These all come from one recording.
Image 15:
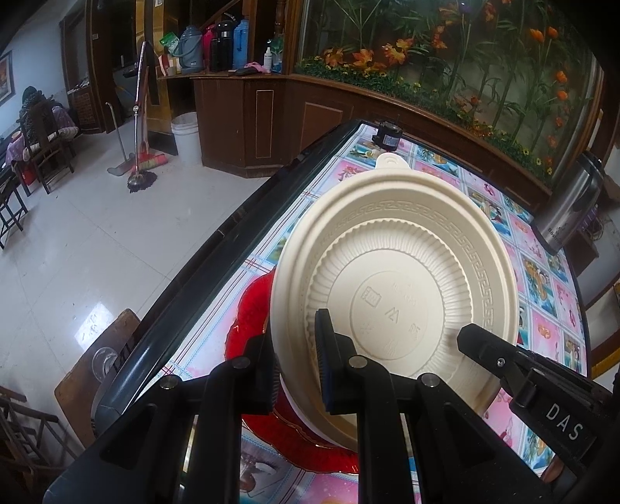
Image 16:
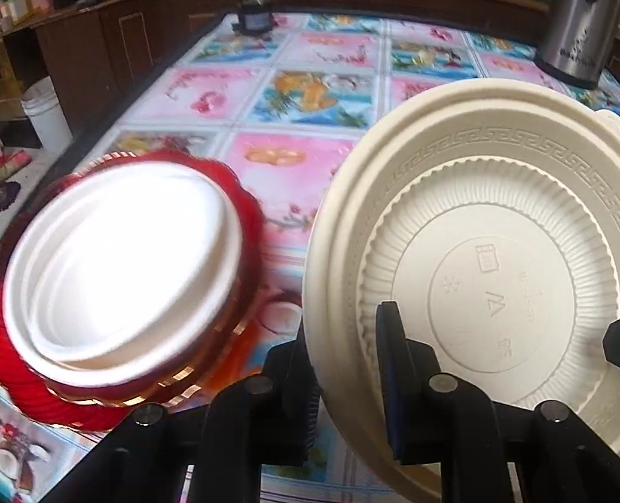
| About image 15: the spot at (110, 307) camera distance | 0.934 m. |
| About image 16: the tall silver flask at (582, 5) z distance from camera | 0.344 m. |
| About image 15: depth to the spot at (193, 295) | 0.234 m. |
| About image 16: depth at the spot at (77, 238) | 0.215 m. |
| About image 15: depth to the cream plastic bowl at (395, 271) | 0.144 m. |
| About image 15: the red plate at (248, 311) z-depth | 0.186 m. |
